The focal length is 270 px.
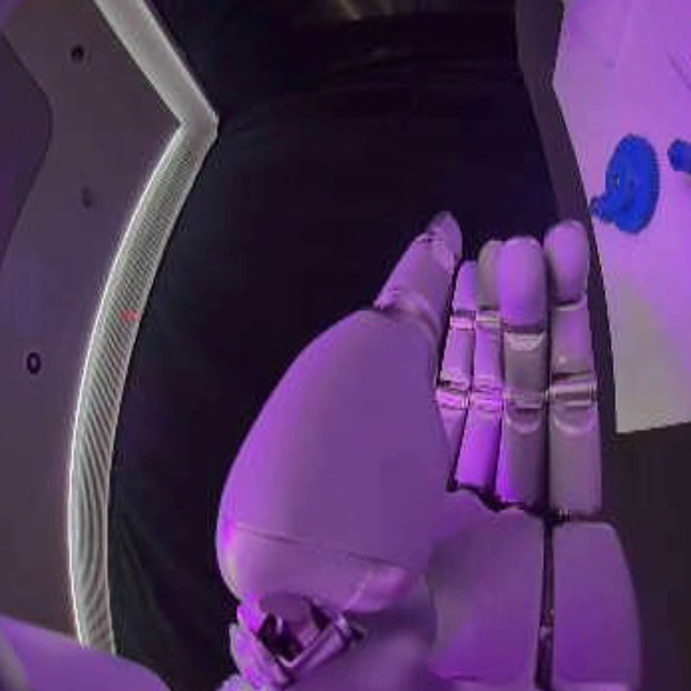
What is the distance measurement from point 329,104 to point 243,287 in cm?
76.3

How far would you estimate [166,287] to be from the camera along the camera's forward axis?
1124 mm

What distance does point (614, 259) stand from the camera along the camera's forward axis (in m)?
0.15

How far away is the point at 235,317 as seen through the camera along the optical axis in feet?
2.83

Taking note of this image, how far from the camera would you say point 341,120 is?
95.7 centimetres

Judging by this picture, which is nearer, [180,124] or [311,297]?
[311,297]

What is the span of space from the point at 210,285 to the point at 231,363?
31.5 cm

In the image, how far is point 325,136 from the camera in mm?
962

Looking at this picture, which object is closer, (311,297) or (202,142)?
(311,297)

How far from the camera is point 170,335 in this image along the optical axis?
100.9 cm

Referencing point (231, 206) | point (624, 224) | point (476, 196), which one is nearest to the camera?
point (624, 224)

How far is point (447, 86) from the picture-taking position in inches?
30.98

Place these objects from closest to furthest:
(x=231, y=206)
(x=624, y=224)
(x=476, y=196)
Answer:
(x=624, y=224), (x=476, y=196), (x=231, y=206)

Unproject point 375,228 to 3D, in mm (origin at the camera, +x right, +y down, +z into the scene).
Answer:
(79, -268, 733)

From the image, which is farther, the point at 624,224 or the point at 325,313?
the point at 325,313

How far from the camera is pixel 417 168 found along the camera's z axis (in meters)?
0.74

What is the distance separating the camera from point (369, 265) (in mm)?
705

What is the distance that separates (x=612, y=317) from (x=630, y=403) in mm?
67

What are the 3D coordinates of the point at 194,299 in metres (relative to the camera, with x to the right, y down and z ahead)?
(-0.606, -0.137, 0.995)

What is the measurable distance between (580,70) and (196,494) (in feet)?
3.72

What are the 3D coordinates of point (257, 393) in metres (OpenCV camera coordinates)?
(-0.249, 0.107, 0.747)

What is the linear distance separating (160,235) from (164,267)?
15.5 centimetres

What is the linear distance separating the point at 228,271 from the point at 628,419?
1079 millimetres
